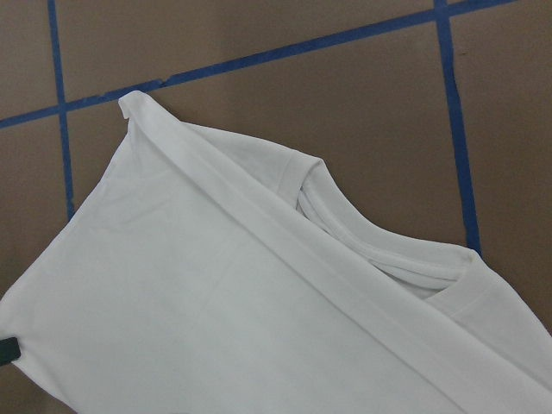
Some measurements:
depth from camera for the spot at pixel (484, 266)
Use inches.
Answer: Close to 12.3 in.
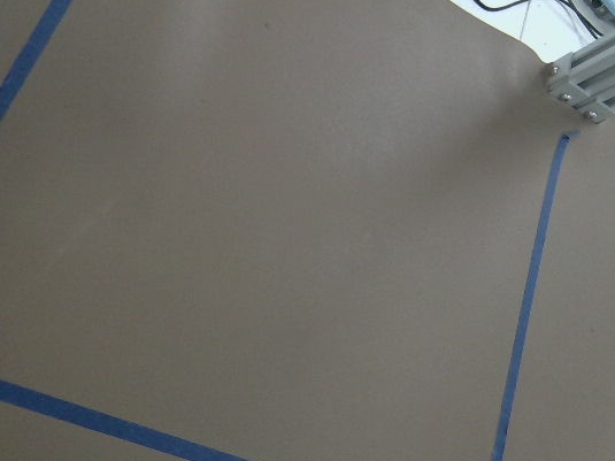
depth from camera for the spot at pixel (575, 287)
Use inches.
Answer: Close to 17.9 in.
